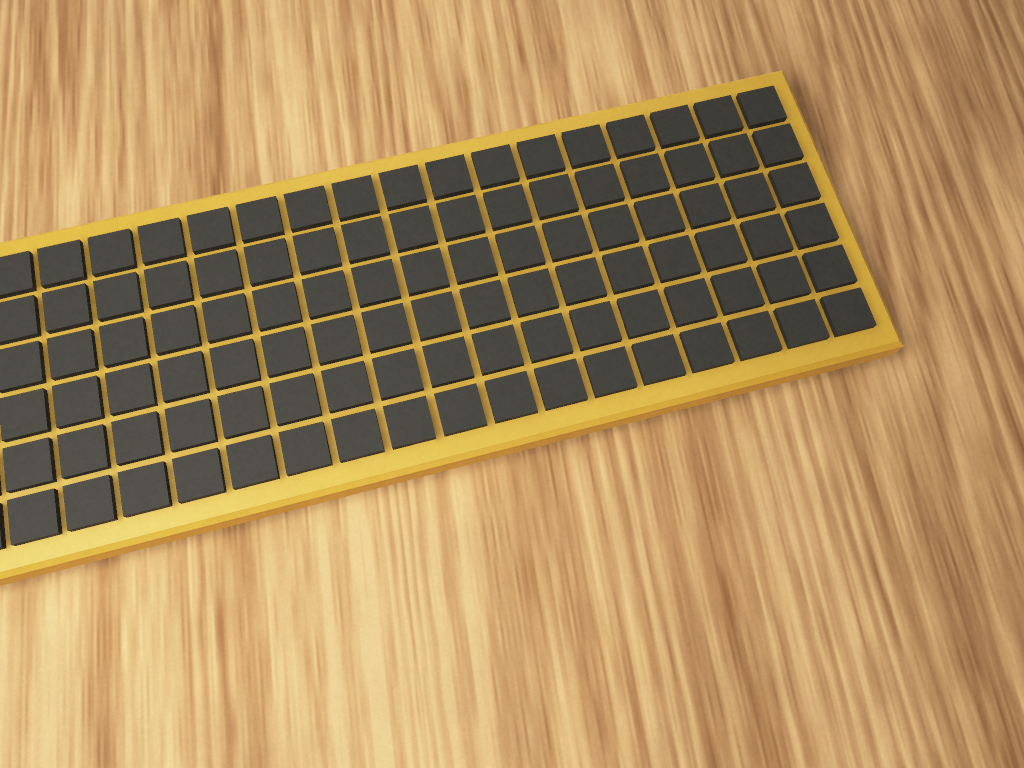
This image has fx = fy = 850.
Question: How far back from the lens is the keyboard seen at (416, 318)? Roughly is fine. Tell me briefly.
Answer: 32 cm from the camera.

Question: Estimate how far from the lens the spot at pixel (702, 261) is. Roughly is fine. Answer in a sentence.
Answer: The depth is 33 cm.

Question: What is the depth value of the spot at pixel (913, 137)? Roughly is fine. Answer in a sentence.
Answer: That's 37 cm.

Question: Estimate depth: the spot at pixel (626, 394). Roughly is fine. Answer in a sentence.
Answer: Its depth is about 31 cm.

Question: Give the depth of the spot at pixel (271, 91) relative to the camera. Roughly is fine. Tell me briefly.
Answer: Estimated at 37 cm.

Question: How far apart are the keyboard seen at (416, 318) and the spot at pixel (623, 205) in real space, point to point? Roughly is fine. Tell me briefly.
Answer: Looks like 9 cm.

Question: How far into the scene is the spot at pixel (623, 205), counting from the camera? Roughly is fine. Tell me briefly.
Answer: Maybe 33 cm.

